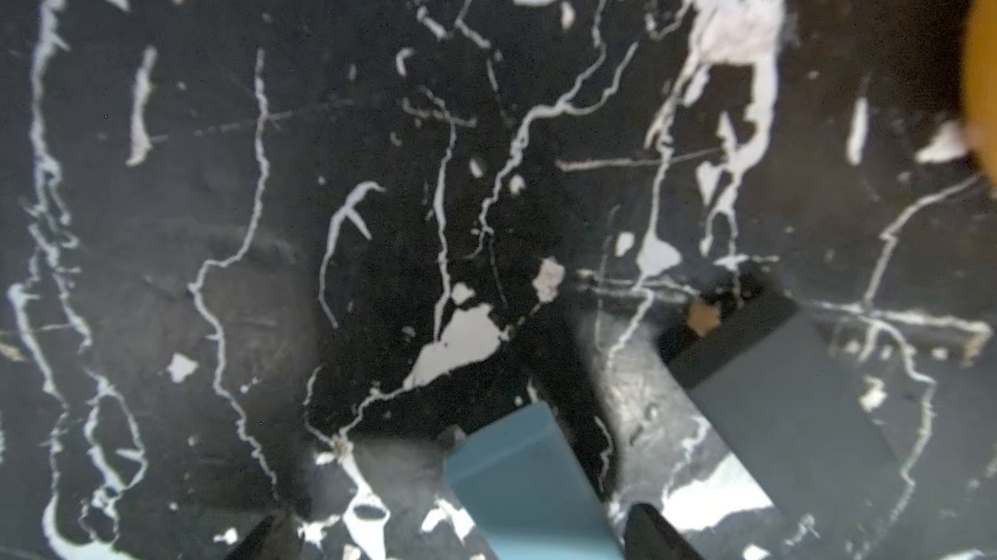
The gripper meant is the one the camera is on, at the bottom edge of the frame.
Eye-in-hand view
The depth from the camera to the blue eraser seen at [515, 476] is 8.7 cm.
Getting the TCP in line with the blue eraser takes 1.0 cm to the right and 1.7 cm up.
